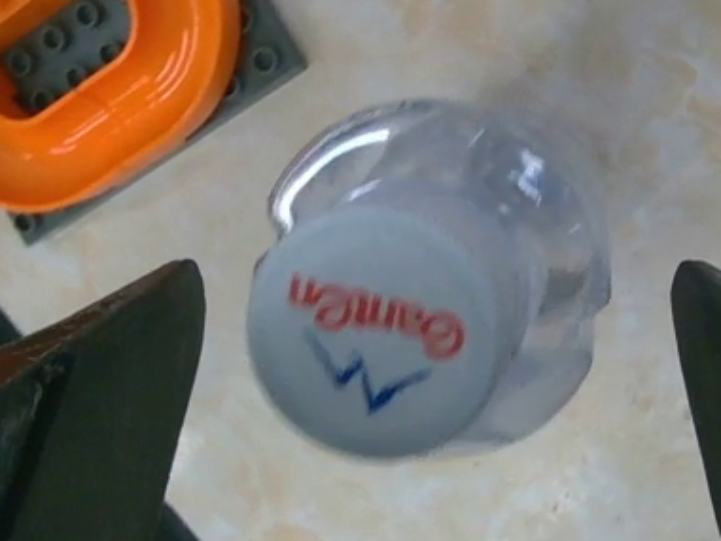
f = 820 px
object width the white cap = 1.2 inches.
the white cap camera range = 3.7 inches.
